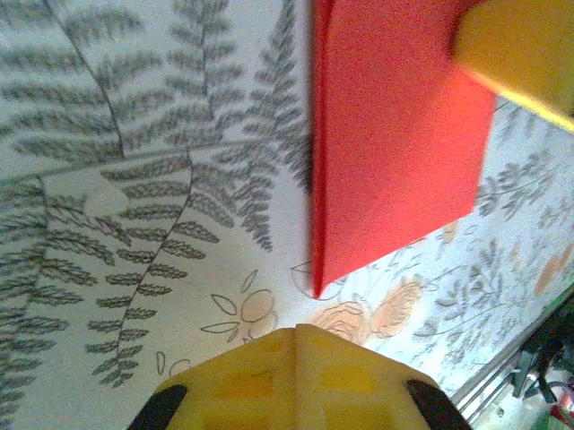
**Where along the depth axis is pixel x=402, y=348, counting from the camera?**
16.3 centimetres.

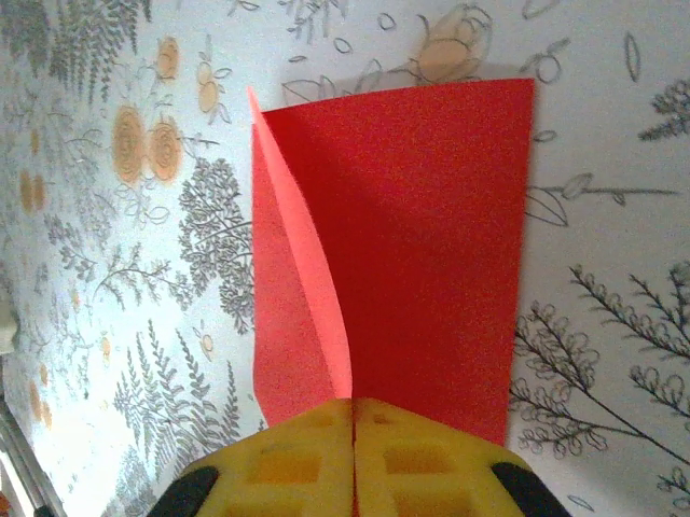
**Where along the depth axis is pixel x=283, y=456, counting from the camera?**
7.0 centimetres.

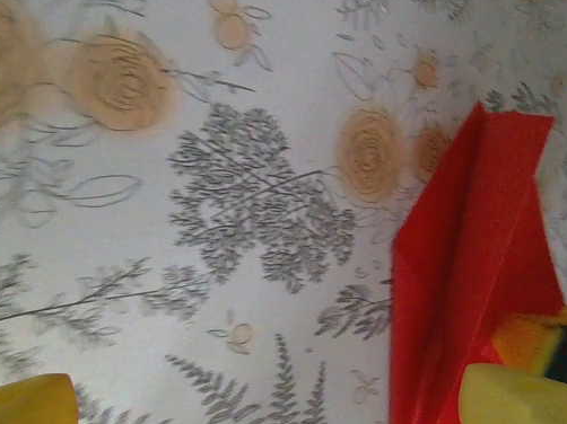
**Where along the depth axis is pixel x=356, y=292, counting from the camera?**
18.8 centimetres.

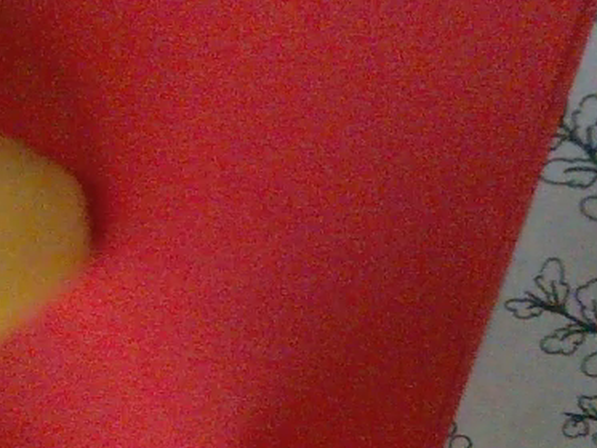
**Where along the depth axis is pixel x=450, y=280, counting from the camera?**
6.8 centimetres.

